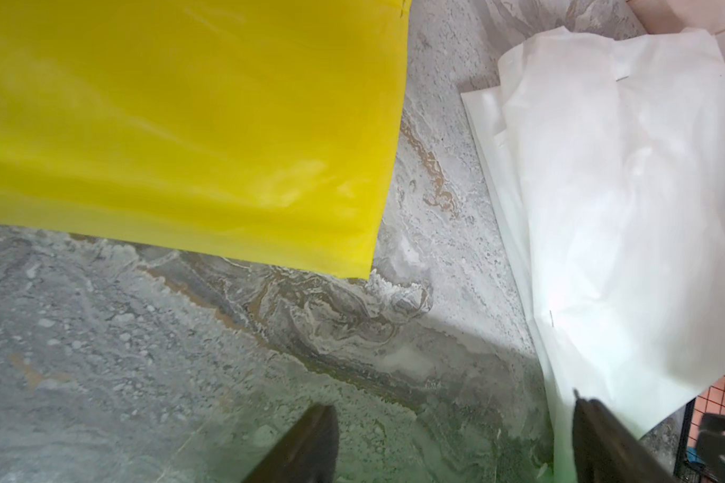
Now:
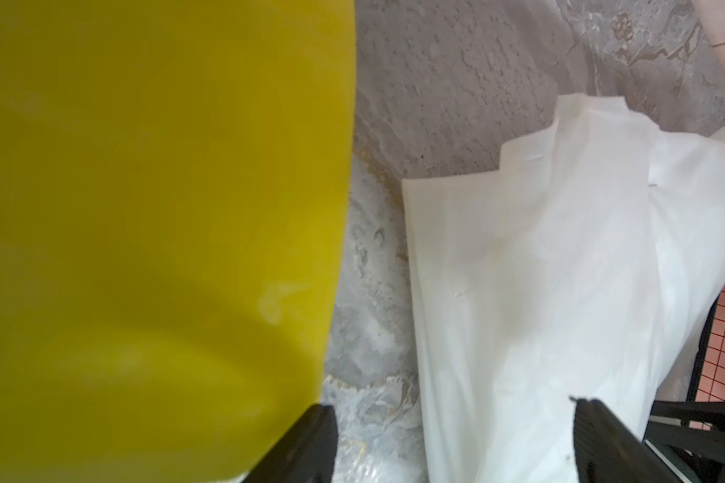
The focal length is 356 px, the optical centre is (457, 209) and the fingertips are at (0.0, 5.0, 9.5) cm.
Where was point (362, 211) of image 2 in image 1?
[403, 166]
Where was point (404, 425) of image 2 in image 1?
[421, 323]
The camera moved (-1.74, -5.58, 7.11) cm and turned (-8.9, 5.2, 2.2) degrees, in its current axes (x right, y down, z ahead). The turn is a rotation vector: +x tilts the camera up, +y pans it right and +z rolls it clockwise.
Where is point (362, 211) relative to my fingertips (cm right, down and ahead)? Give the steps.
In image 1: (403, 166)
Lens distortion: small
With the camera's turn undone = (403, 166) rotated by (8.9, -5.2, -2.2) degrees = (364, 110)
Disparity in y = 110 - 211 = -101 px
Pixels from centre = 110 - 209 = -99 px
Depth = (focal length * move down - pixels from centre * move ahead) / disparity = (356 * (-5.58) - (-99) * 7.11) / (-101) = (-1986.48 - (-703.89)) / (-101) = -1282.59 / (-101) = 12.7 cm
Right of the camera = (x - centre x) * depth / focal length = (362 - 457) * 12.7 / 356 = -3.4 cm
Down from the camera = (y - centre y) * depth / focal length = (211 - 209) * 12.7 / 356 = 0.1 cm
From the fingertips = (right, down, depth) - fingertips = (-3.4, 0.1, 12.7) - (0.0, 5.0, 9.5) = (-3.4, -4.9, 3.2) cm
Is that point where the fingertips would close? no
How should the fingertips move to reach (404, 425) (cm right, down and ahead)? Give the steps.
In image 1: (421, 323)
Lens distortion: small
With the camera's turn undone = (421, 323) rotated by (8.9, -5.2, -2.2) degrees = (393, 267)
Disparity in y = 267 - 425 = -158 px
Pixels from centre = 267 - 209 = 58 px
Depth = (focal length * move down - pixels from centre * move ahead) / disparity = (356 * (-5.58) - 58 * 7.11) / (-158) = (-1986.48 - 412.38) / (-158) = -2398.86 / (-158) = 15.2 cm
Right of the camera: about -2.2 cm
Down from the camera: about 8.6 cm
From the fingertips = (right, down, depth) - fingertips = (-2.2, 8.6, 15.2) - (0.0, 5.0, 9.5) = (-2.2, 3.6, 5.7) cm
Is that point where the fingertips would close? no
